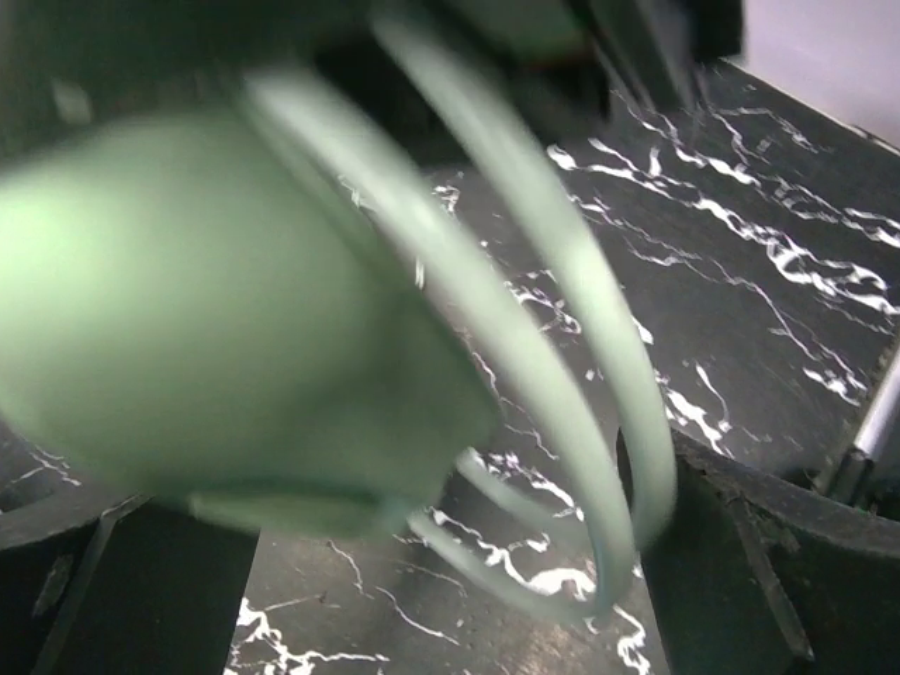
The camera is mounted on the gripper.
> How far away from the viewer does the sage-green headset sit?
A) 171 mm B) 107 mm C) 67 mm D) 272 mm
C
> Estimate how far the sage-green headset sits to the left or right of the gripper tips.
A) right by 27 mm B) left by 27 mm
B
